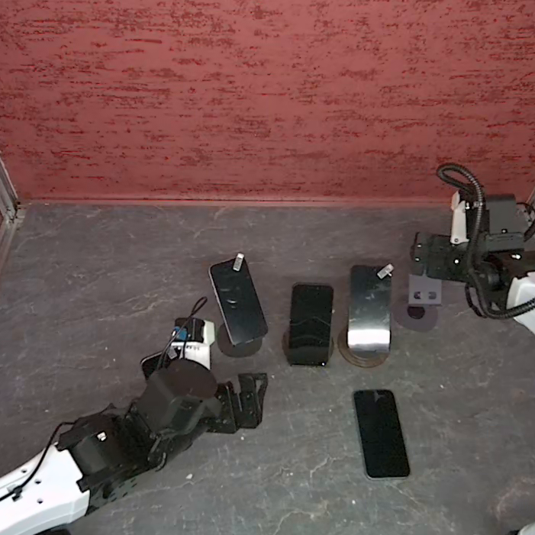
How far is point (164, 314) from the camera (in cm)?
105.0
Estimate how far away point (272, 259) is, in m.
1.141
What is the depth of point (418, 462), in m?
0.881
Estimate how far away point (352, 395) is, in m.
0.945
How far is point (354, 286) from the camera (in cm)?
95.2
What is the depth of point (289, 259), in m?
1.143
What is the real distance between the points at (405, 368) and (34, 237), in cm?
80.0
